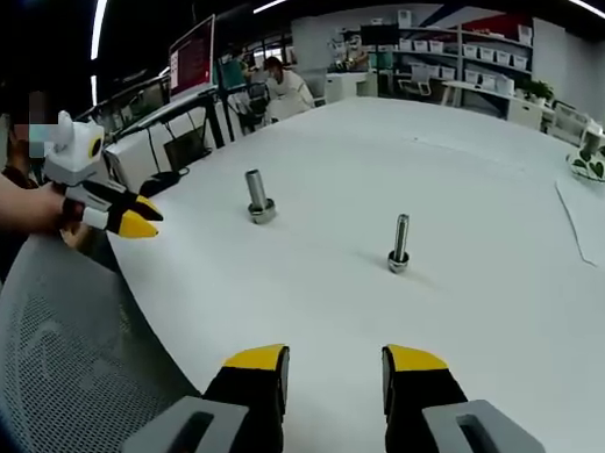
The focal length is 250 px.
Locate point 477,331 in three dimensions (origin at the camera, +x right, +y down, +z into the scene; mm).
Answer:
(142, 85, 150)

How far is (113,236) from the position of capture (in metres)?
0.394

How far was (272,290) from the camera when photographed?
0.229m

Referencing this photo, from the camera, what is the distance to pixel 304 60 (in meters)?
4.941

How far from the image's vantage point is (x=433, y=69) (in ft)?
12.943

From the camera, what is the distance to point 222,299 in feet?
0.751

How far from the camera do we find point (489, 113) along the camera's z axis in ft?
11.127

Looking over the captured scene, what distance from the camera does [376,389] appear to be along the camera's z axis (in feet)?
0.452

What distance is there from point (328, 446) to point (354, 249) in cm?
19.1

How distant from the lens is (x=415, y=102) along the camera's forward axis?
893mm

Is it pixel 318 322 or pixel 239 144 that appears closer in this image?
pixel 318 322

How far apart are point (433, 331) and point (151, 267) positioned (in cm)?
33.8

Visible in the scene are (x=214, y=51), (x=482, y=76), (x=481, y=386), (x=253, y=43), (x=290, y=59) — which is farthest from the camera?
(x=290, y=59)

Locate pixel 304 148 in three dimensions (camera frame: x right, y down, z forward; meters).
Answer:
(0.002, -0.177, 0.536)

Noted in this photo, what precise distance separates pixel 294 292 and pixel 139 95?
567.5 centimetres

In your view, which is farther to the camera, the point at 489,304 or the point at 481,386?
the point at 489,304

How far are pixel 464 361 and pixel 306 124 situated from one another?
2.368 feet

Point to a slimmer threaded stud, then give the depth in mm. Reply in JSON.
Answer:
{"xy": [400, 242], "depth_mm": 202}
